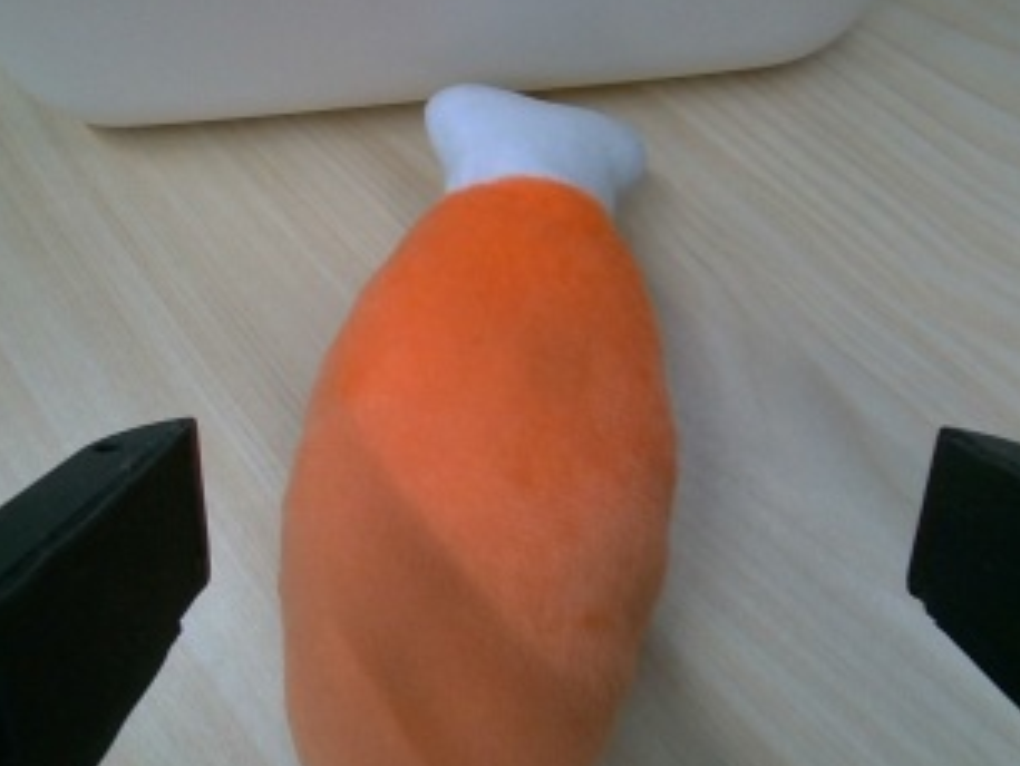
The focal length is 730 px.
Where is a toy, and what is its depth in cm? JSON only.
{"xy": [476, 506], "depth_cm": 11.9}
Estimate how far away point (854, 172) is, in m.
0.19
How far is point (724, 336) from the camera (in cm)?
18.0
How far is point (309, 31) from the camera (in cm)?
17.8
